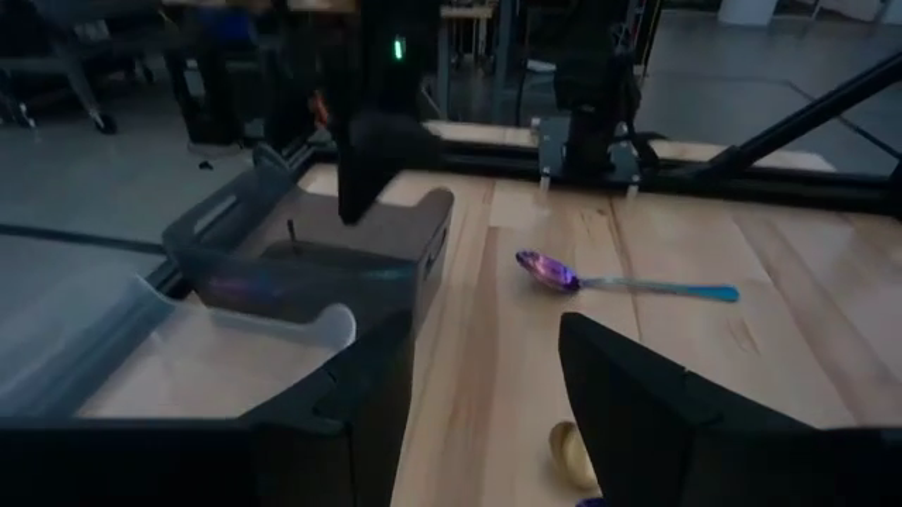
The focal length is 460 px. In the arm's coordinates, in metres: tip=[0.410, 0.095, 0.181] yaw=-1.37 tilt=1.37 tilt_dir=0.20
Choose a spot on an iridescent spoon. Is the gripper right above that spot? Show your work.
Iridescent spoon: at (550, 272)
Going straight down, the gripper lands: below the image
Gap right in the image ≈ 0.078 m
Gap up in the image ≈ 0.263 m
Image right, in the arm's axes = (cos(yaw), sin(yaw)) = (cos(-1.37), sin(-1.37)) = (0.199, -0.980)
Image up, in the arm's axes = (-sin(yaw), cos(yaw)) = (0.980, 0.199)
Move = gap right × image right + gap up × image up = 0.078 × (0.199, -0.980) + 0.263 × (0.980, 0.199) = (0.273, -0.024) m
Goal = tip + move = (0.410, 0.095) + (0.273, -0.024) = (0.683, 0.071) m
Distance to move = √(0.273² + (-0.024)²) = 0.274 m
Lined up (within 0.02 m)? 0.274 ≥ 0.02, so no
